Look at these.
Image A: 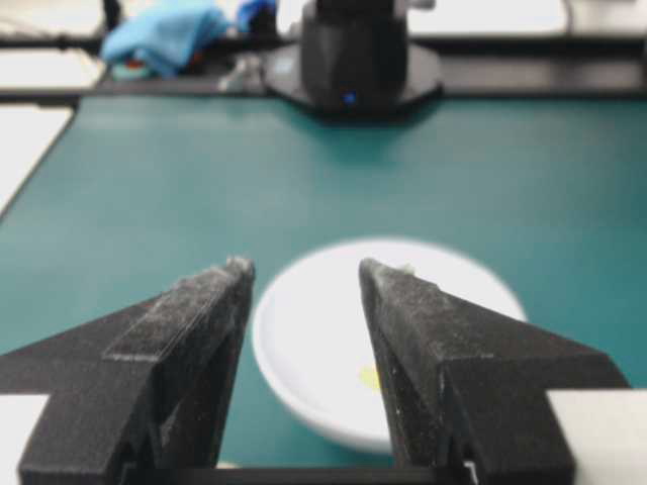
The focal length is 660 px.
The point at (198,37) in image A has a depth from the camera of 77 centimetres.
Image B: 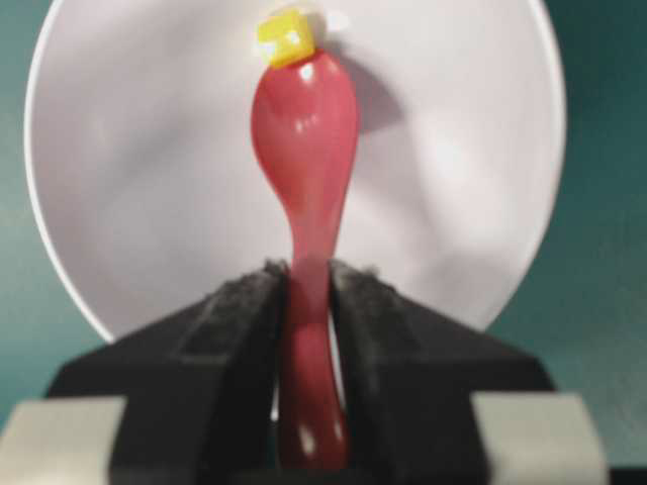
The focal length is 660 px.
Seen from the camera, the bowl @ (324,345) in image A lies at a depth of 42 centimetres.
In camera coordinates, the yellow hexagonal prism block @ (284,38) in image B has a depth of 20 centimetres.
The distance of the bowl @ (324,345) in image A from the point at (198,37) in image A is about 49 centimetres.
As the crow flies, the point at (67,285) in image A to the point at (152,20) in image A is 37 centimetres.
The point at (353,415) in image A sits 38 centimetres from the camera.
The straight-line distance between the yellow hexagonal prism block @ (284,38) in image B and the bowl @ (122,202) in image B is 8 centimetres.
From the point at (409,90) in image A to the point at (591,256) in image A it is 29 centimetres.
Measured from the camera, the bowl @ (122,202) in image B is 22 centimetres away.
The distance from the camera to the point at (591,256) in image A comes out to 53 centimetres.
